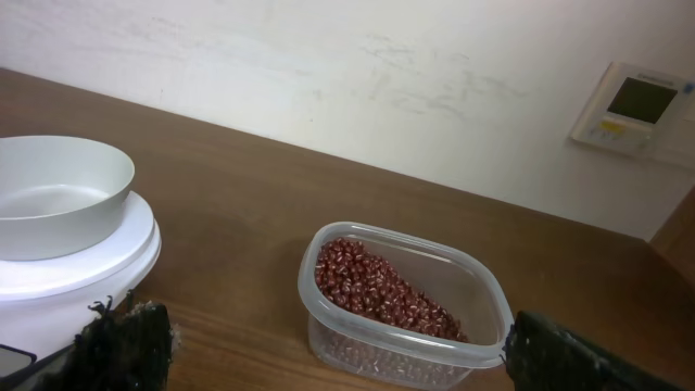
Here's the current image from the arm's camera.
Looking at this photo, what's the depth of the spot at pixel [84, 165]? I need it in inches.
Around 12.2 in.

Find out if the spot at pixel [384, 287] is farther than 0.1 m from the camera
yes

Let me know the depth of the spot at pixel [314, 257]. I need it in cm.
I'd say 26.4 cm.

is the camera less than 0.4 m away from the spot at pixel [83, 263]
yes

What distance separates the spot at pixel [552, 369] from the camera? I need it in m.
It's about 0.076 m away.

